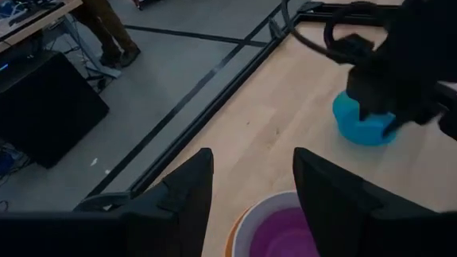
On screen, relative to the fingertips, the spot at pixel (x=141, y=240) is lower.
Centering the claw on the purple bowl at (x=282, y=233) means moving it 6 centimeters to the right and 21 centimeters down.
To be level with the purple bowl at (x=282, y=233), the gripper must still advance 17 centimeters.
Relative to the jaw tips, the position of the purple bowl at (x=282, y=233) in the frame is lower.
